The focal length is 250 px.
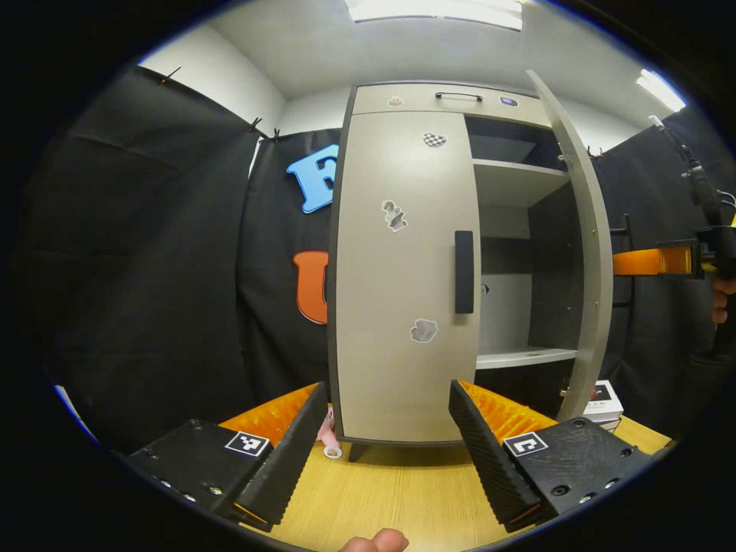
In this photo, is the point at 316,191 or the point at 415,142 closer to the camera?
the point at 415,142

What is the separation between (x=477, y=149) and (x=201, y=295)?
3.202 feet

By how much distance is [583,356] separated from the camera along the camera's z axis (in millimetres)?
313

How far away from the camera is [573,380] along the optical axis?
0.33 m

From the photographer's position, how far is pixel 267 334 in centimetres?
87.3

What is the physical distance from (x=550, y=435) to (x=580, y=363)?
1.489 ft

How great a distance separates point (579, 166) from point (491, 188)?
0.23 m

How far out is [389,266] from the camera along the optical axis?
1.298ft

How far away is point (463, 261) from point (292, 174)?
35.30 inches

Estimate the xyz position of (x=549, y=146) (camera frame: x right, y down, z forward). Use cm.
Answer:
(40.8, -35.1, 37.6)

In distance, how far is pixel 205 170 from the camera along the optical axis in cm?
66.8

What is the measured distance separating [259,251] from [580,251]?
39.58 inches

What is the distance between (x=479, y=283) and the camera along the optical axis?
1.184 feet

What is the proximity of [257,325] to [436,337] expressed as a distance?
2.489 feet

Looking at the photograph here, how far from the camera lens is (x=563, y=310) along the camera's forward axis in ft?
1.40

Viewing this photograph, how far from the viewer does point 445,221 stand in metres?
0.38

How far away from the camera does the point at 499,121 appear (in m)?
0.38

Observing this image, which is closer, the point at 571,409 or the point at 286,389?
the point at 571,409

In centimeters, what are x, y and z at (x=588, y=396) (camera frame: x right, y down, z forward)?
(42.0, 27.2, 27.2)

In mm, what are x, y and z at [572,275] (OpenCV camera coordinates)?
(430, -3, 388)

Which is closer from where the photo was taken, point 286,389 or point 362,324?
point 362,324
